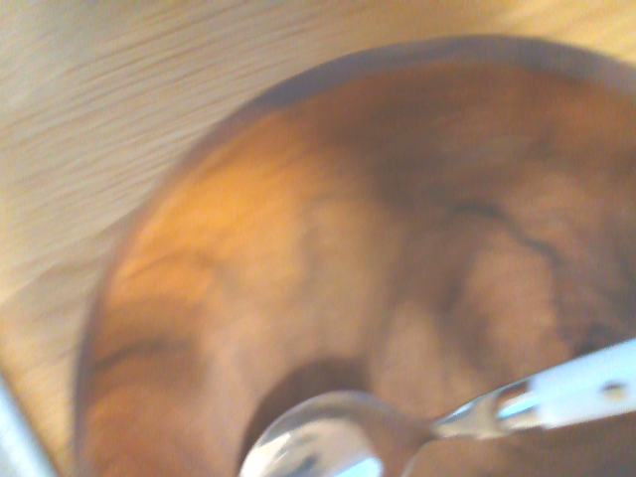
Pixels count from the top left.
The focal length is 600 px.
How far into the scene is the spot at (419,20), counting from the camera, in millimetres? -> About 182 millimeters
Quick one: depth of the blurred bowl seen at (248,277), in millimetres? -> About 181 millimeters
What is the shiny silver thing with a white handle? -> It looks like a spoon.
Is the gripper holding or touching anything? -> No gripper fingers can be clearly made out, so it can't be told whether it is holding anything.
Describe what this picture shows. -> A blurry close-up of a round brown wooden bowl or plate on a light wood surface, with a shiny metal utensil with a white handle in it.
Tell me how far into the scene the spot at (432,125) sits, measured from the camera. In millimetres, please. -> About 153 millimeters
